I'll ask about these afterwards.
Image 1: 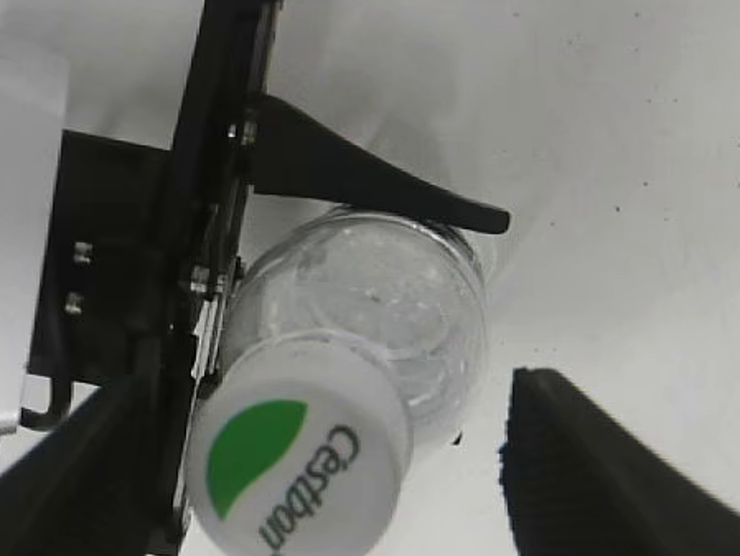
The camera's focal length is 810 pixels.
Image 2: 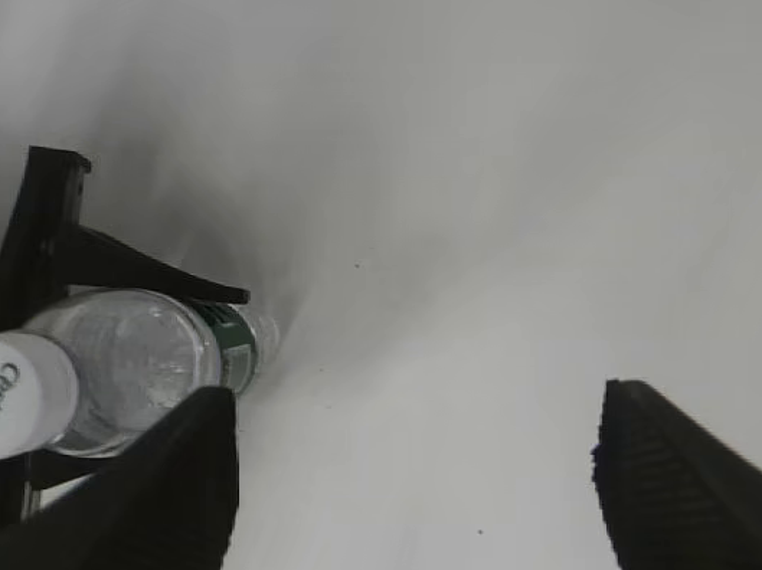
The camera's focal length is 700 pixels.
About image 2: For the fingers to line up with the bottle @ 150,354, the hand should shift 9.0 cm to the left.
